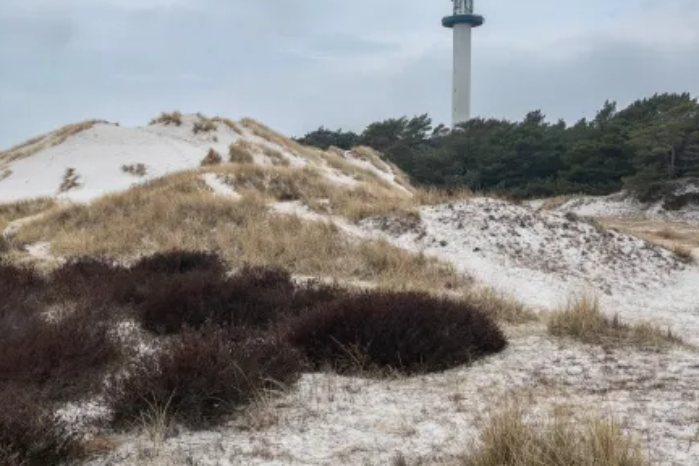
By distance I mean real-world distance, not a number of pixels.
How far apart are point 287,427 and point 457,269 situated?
7.87 m

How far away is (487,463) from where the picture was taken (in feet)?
10.8

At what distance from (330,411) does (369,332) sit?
4.79 feet

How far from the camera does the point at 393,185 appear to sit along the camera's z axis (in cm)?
3244

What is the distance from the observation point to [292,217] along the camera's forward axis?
13970 millimetres

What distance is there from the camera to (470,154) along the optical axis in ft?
149

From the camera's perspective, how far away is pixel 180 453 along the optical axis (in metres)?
3.79

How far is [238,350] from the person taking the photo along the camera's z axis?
16.7 feet

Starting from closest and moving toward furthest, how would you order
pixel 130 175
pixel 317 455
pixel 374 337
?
pixel 317 455 → pixel 374 337 → pixel 130 175

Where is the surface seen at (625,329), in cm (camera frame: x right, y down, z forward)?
(291, 101, 744)

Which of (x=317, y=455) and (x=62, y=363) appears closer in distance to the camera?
(x=317, y=455)

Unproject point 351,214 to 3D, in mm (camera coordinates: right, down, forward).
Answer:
(39, -430, 15235)

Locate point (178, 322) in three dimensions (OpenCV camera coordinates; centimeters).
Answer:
(-176, 92, 681)

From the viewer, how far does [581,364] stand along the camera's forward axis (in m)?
6.03

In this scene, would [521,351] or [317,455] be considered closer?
[317,455]

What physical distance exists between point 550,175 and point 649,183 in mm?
10749

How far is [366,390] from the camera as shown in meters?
5.09

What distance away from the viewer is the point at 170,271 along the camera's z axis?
32.1 feet

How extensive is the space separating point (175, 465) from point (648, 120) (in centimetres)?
4706

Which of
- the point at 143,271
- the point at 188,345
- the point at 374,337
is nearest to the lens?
the point at 188,345

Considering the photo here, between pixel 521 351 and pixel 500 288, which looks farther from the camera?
pixel 500 288

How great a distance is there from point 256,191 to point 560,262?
24.3 feet

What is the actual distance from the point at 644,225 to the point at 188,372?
2795 centimetres
